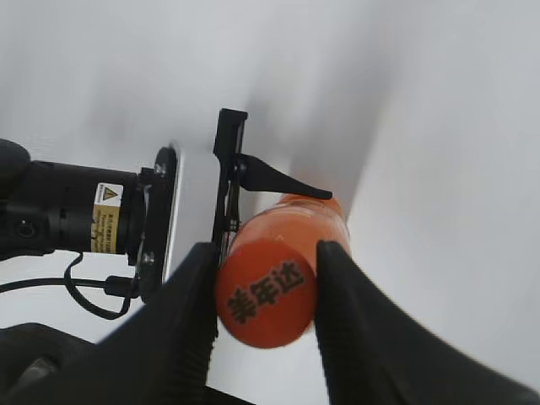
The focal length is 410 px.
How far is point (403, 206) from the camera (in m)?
0.358
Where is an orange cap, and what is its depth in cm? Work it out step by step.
Position in the image: (265, 284)
Edges: (266, 240), (266, 348)
Apparent span = 348 - 240 = 108 px
Actual span ≈ 2.8 cm
Distance from the camera = focal length × actual span / apparent span = 410 × 2.8 / 108 = 10.6 cm
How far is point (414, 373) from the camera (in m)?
0.062
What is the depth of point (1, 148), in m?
0.253
